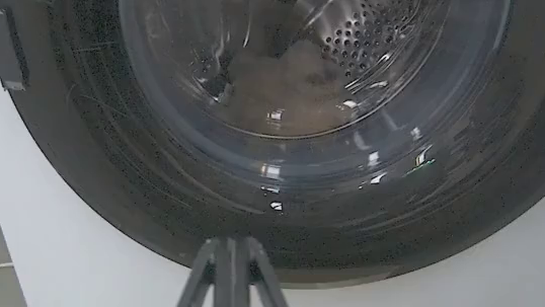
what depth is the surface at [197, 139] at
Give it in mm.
about 478 millimeters
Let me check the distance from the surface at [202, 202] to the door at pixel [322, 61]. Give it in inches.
about 6.7 inches
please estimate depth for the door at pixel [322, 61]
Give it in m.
about 0.469 meters
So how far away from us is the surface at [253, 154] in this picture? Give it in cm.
about 49.6 centimeters
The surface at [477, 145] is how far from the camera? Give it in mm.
about 433 millimeters
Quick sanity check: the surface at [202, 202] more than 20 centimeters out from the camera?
yes
